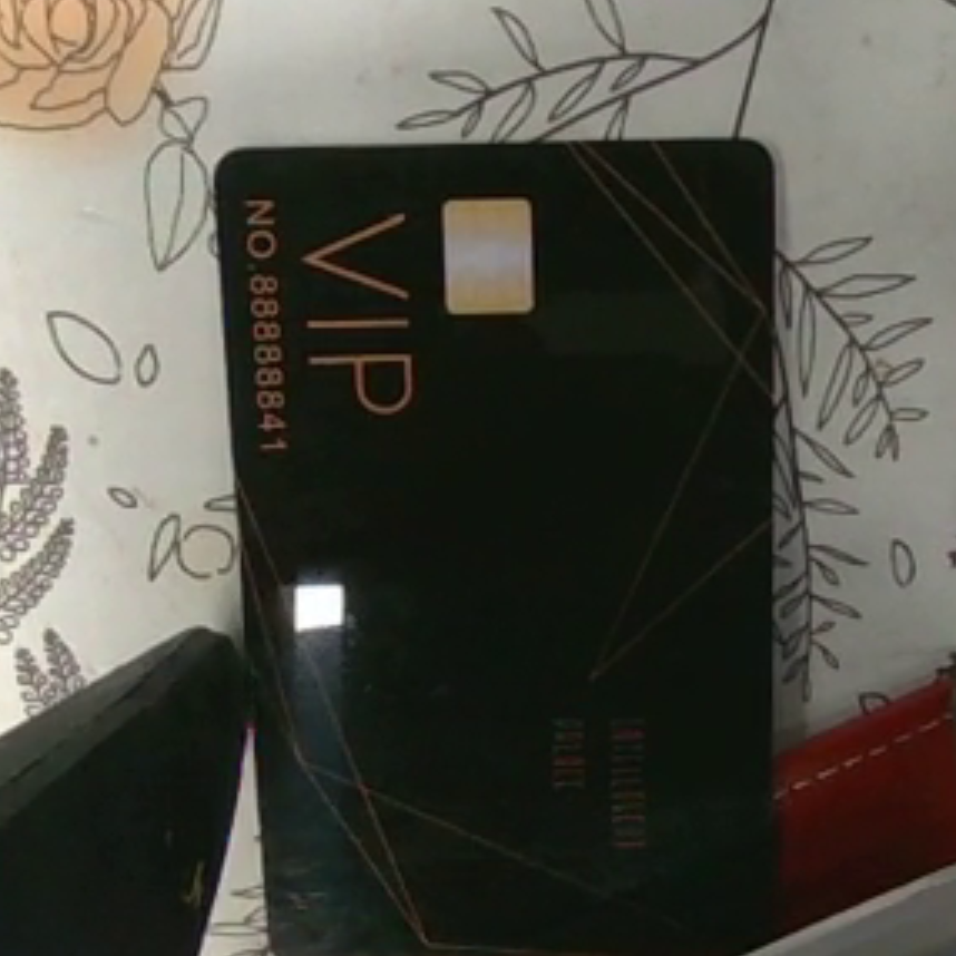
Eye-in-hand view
Question: The dark VIP credit card — how long is it? Reply in plain English.
Answer: It's 8.6 centimeters long.

Question: Does a 10 centimeters opening suffice to grasp the dark VIP credit card across its width? (yes/no)
Answer: Yes.

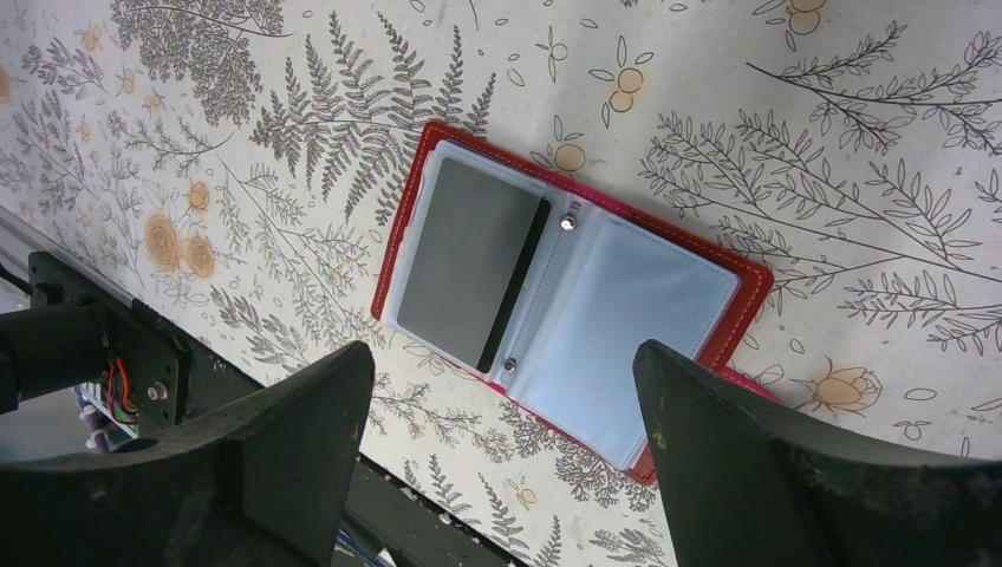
Question: The grey credit card — how long is it? Reply in plain English.
Answer: It's 8.4 centimeters long.

